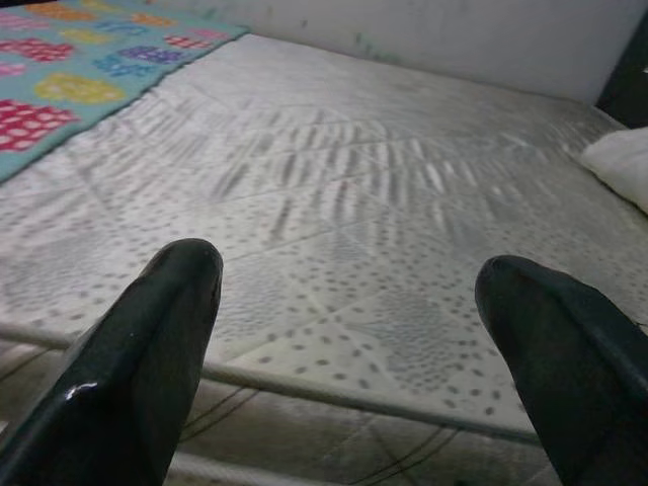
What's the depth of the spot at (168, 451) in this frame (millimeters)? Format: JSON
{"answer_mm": 74}

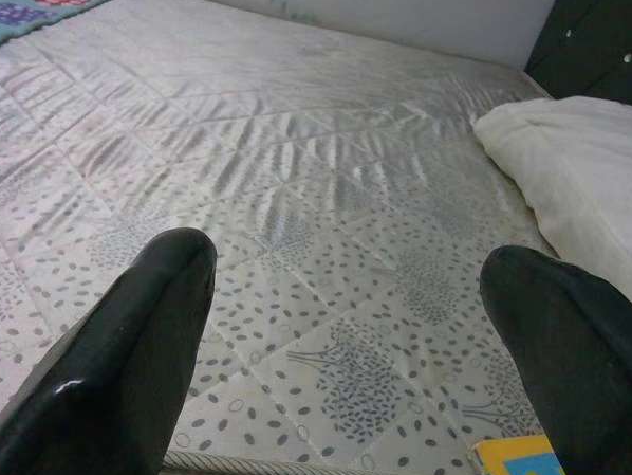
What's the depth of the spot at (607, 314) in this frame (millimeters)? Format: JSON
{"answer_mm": 67}

